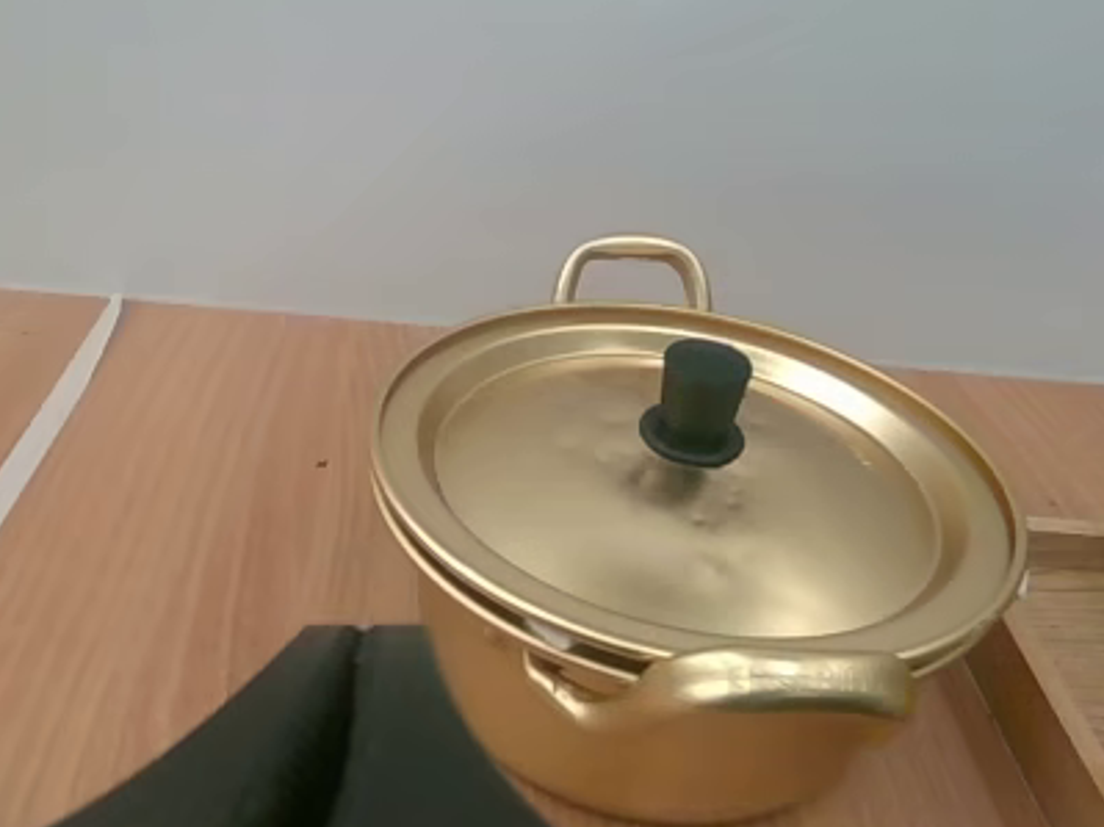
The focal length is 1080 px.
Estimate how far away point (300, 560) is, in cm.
35.0
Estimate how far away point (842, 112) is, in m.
0.446
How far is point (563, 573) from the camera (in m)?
0.243
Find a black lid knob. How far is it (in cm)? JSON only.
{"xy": [693, 424], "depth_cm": 27.4}
